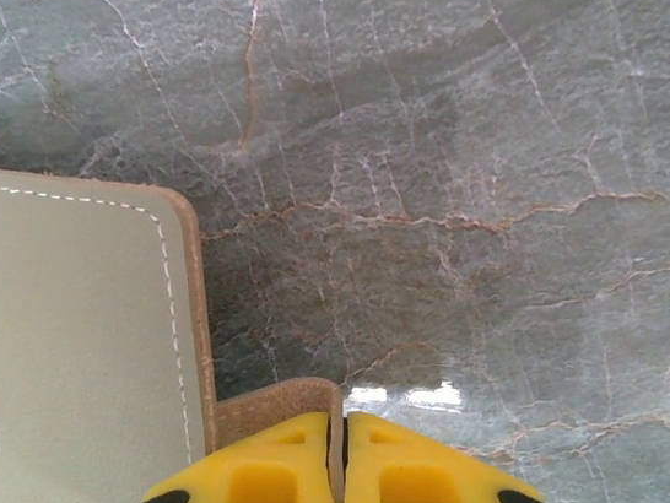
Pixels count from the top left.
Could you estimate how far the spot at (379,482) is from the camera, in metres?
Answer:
0.067
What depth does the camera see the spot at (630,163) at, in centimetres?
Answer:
9.1
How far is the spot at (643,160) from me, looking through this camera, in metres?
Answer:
0.090
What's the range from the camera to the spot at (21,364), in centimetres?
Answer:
10.9
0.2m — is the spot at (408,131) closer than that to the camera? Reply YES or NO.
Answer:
YES
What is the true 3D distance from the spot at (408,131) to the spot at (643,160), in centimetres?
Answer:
4.5
